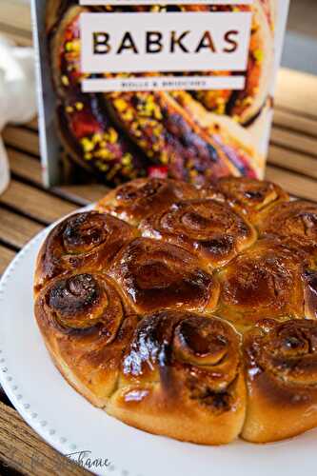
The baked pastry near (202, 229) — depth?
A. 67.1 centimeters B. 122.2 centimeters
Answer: A
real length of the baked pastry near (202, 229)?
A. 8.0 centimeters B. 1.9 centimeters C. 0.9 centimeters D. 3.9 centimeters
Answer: A
